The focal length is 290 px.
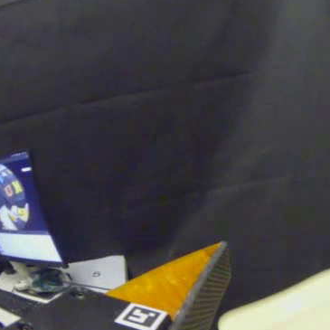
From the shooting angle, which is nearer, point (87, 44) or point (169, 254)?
point (87, 44)

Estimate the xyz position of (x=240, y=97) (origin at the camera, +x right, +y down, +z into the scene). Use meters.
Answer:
(0.220, -0.232, 0.827)

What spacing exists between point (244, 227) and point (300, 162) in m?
0.297

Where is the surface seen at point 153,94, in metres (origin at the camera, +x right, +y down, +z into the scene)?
(-0.041, -0.222, 0.820)

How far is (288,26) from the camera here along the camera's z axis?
30.83 inches

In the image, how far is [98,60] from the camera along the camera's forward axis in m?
0.801

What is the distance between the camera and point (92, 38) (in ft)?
2.588

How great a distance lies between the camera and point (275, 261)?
0.882 meters

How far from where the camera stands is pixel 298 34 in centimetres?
78.2

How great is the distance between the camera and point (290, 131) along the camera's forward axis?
820 mm

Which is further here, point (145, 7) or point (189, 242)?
point (189, 242)

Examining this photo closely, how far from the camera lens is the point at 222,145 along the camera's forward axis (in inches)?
33.50

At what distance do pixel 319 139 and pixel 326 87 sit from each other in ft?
0.651

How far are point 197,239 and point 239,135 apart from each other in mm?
393

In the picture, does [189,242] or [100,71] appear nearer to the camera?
[100,71]

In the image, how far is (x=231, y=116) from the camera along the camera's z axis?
2.745ft

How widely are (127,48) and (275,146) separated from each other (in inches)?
22.09

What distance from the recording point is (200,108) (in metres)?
0.834

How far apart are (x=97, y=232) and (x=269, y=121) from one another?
0.693m

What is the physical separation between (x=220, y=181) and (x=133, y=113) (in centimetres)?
33.7

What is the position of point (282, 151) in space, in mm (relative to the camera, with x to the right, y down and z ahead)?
(355, -45, 831)
